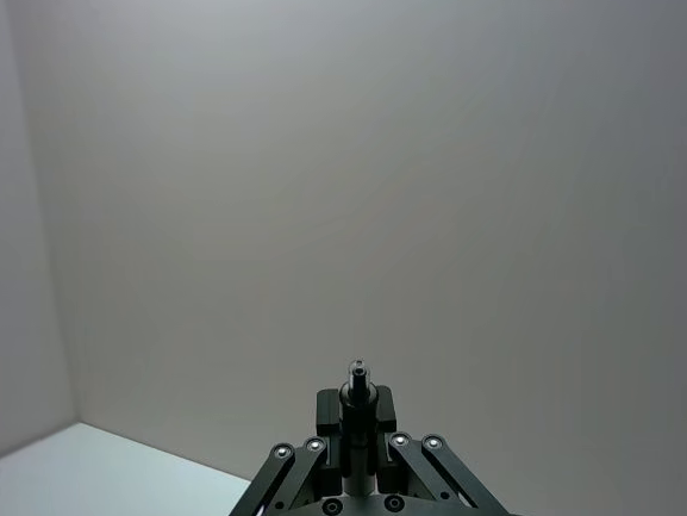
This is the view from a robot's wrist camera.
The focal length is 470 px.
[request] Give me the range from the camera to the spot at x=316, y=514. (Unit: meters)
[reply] 0.097 m.
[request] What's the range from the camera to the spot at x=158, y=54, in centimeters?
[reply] 60.1 cm.
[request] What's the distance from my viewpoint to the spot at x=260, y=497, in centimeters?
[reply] 11.5 cm.
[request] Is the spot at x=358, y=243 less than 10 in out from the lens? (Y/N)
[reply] N.
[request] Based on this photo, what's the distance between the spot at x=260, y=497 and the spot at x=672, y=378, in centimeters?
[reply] 38.4 cm.
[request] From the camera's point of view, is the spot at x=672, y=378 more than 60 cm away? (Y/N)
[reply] N.
